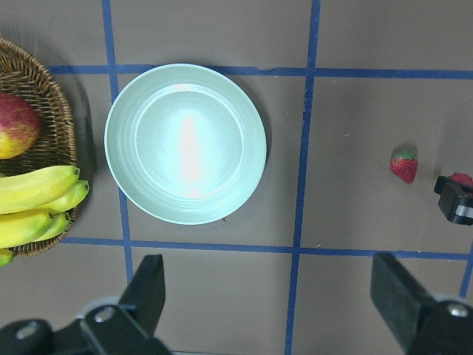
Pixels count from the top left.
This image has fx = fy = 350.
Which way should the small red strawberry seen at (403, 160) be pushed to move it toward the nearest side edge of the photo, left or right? right
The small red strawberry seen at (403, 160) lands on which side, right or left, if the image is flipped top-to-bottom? right
